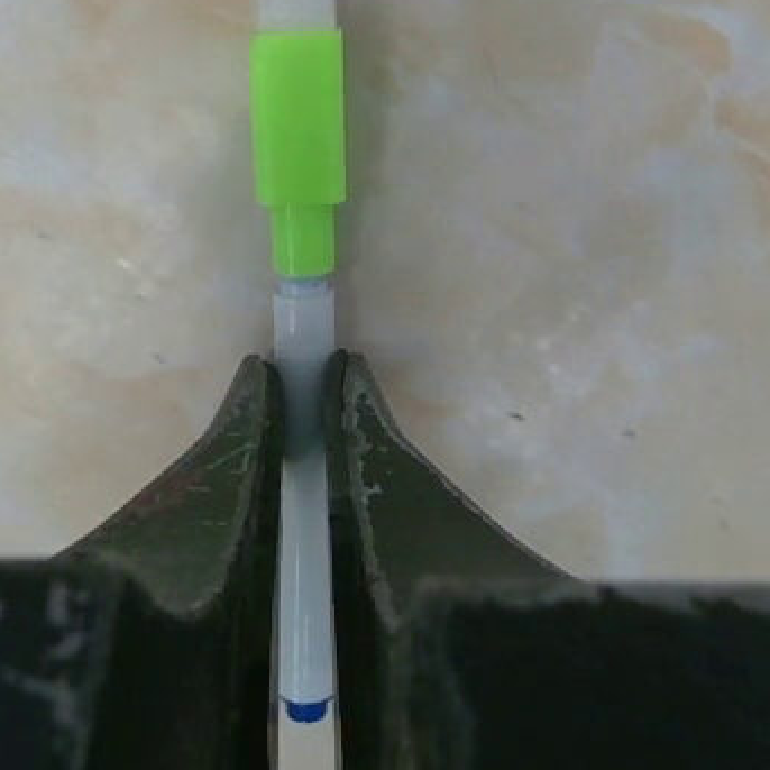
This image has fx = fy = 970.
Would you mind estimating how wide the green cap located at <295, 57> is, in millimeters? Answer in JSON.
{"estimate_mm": 12}

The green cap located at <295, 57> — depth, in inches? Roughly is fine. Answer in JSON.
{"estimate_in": 5}

